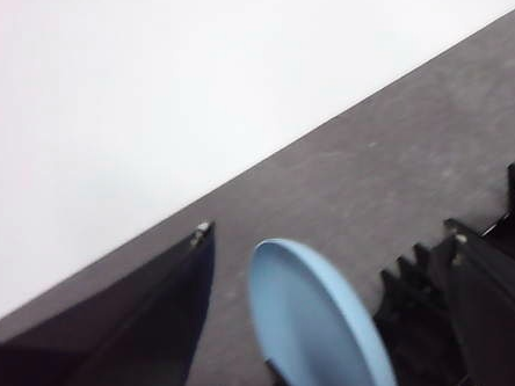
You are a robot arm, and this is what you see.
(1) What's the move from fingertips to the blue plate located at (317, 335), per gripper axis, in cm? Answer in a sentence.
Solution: Shift 0.9 centimeters to the left, 25.2 centimeters down and 25.3 centimeters forward.
